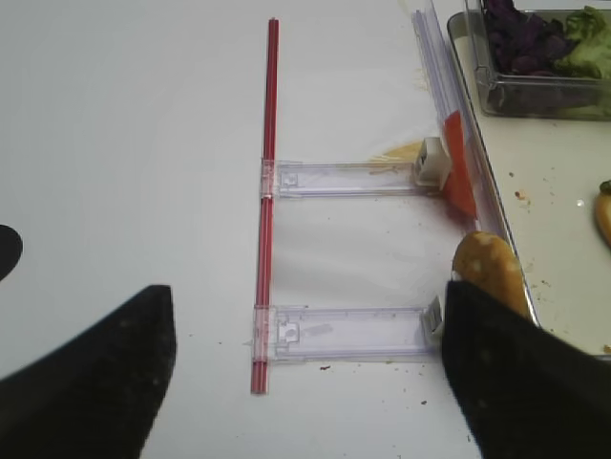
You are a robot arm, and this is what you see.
- farther item, the tomato slice at (458, 172) vs the surface at (85, 158): the surface at (85, 158)
- range to the surface at (592, 325): 0.332 m
- measured depth of the surface at (139, 210): 0.390 m
- camera depth of the surface at (48, 147): 0.429 m
- depth reading for the surface at (331, 151): 0.425 m
- measured depth of the surface at (279, 247): 0.370 m
- the surface at (78, 69) depth value: 0.488 m
- Euclidean distance the tomato slice at (458, 172) to the surface at (592, 325): 0.141 m
